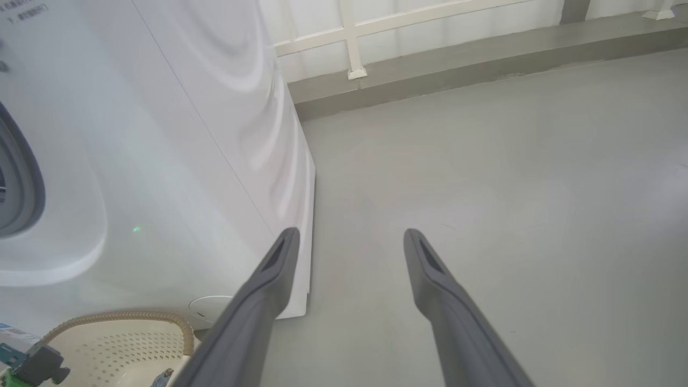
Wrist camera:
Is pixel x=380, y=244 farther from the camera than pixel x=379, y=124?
no
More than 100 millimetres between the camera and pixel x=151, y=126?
yes
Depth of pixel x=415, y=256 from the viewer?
96 millimetres
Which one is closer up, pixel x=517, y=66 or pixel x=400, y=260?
pixel x=400, y=260
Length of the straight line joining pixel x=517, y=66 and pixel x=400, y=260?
913 millimetres
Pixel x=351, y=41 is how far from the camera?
991 millimetres
